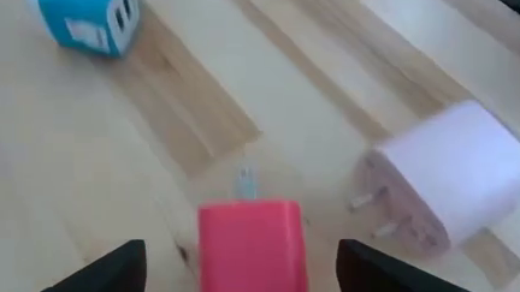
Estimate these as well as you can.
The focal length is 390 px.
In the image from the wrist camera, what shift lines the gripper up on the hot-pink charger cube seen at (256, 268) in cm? Right by 0.3 cm and down by 0.3 cm.
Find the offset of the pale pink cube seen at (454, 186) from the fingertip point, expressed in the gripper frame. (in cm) Right by 6.9 cm, up by 1.4 cm and forward by 2.2 cm.
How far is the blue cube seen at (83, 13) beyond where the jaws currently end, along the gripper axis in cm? 8.8 cm.
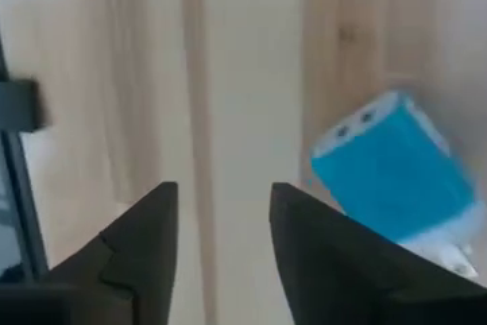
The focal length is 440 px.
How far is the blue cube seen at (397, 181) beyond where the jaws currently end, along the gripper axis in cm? 1.1 cm.
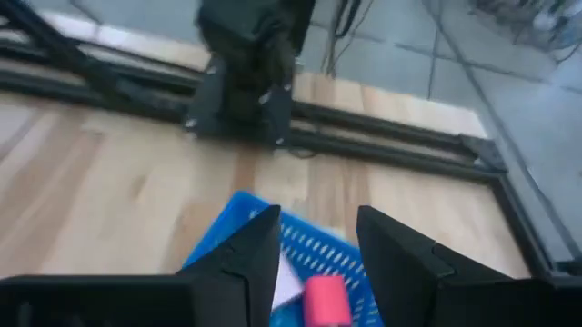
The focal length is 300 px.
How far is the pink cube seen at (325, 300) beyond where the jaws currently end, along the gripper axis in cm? 8.3 cm.
